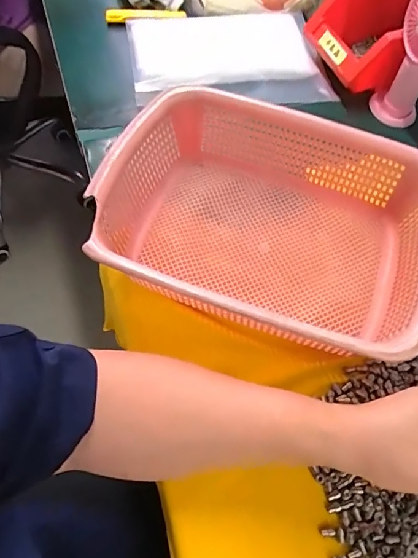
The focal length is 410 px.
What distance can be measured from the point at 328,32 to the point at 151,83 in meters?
0.240

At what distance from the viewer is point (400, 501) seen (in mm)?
299

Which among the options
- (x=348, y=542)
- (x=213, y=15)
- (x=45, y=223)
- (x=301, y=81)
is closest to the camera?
(x=348, y=542)

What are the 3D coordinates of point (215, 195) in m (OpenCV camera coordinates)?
(0.008, -0.088, 0.441)

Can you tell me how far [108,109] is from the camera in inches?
20.70

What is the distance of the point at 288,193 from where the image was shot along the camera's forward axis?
0.441 m

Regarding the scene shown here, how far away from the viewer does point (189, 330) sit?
0.373m

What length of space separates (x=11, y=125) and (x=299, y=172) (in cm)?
79.1

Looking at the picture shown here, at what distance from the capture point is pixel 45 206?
4.770 feet

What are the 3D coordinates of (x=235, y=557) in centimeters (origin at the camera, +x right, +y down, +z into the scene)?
(1.9, 20.3, 28.8)

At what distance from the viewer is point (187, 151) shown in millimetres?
452

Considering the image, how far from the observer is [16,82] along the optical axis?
0.977 m

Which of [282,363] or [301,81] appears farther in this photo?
[301,81]

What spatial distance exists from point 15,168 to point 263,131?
1.161 metres

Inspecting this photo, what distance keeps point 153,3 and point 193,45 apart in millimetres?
77

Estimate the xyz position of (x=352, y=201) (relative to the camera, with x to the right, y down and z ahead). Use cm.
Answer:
(15.3, -8.1, 43.3)

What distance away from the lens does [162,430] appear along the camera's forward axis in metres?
0.271

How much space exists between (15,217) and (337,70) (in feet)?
4.089

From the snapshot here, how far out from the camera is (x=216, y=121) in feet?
1.413

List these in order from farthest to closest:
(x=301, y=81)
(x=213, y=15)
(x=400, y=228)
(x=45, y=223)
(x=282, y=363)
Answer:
(x=45, y=223), (x=213, y=15), (x=301, y=81), (x=400, y=228), (x=282, y=363)

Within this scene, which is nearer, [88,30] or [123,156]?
[123,156]

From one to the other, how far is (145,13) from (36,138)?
1042mm

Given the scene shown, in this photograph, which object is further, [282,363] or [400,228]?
[400,228]
